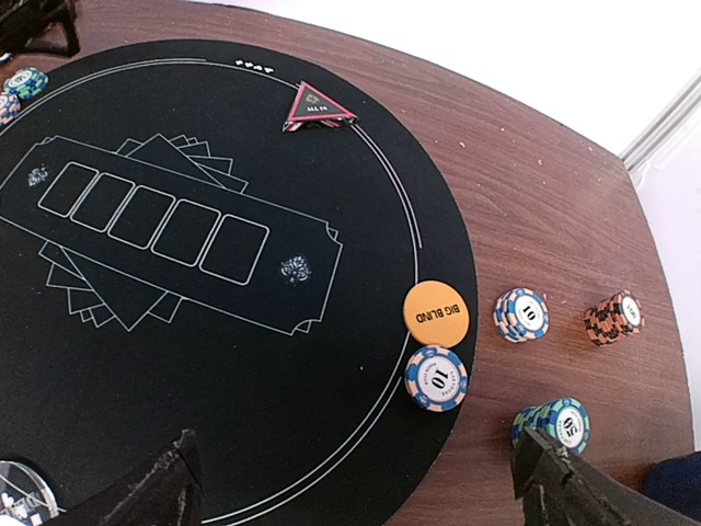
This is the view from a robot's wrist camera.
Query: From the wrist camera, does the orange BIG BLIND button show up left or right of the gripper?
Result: right
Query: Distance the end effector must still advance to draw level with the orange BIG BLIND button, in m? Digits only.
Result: 0.14
